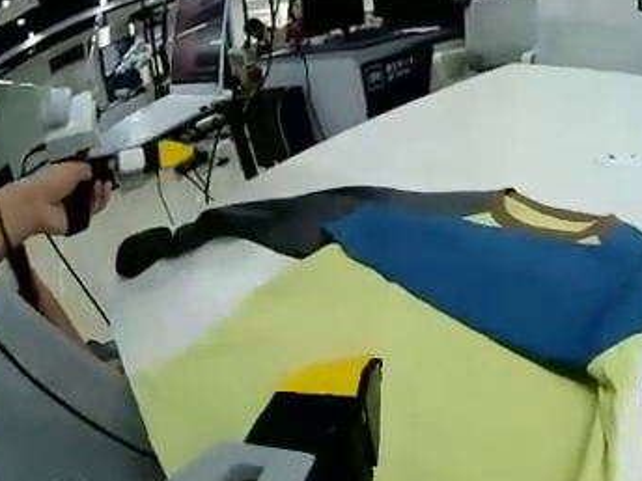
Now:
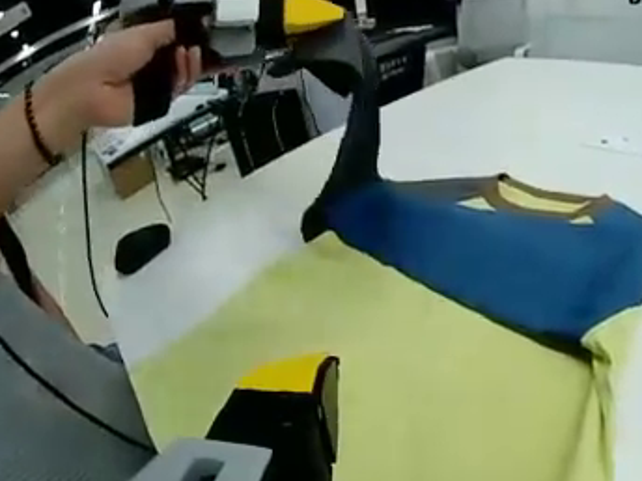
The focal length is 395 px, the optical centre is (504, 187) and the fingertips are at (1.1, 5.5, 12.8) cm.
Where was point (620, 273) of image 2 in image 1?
[626, 297]
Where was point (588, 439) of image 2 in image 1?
[591, 466]
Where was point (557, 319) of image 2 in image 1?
[563, 345]
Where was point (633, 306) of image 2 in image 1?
[640, 332]
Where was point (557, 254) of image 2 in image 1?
[563, 276]
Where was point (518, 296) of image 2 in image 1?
[524, 319]
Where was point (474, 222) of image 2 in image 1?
[481, 239]
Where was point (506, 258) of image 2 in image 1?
[513, 278]
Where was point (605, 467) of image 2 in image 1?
out of view
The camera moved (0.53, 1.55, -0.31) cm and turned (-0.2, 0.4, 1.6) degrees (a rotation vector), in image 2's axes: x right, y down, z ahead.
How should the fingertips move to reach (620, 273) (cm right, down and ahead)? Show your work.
In image 1: (626, 297)
Lens distortion: too large to triangulate
Estimated depth ≈ 28.1 cm
Right of the camera ≈ 8.6 cm
Down from the camera ≈ 6.4 cm
Offset = (right, down, depth) - fingertips = (8.6, 6.4, 28.1) - (1.1, 5.5, 12.8) = (7.5, 0.9, 15.3) cm
Between the fingers? no
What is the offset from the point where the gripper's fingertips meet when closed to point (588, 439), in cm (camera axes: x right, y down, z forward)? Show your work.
In image 1: (591, 466)
Lens distortion: too large to triangulate
Estimated depth ≈ 17.6 cm
Right of the camera ≈ 4.5 cm
Down from the camera ≈ 13.4 cm
Offset = (right, down, depth) - fingertips = (4.5, 13.4, 17.6) - (1.1, 5.5, 12.8) = (3.4, 7.9, 4.8) cm
Between the fingers? no
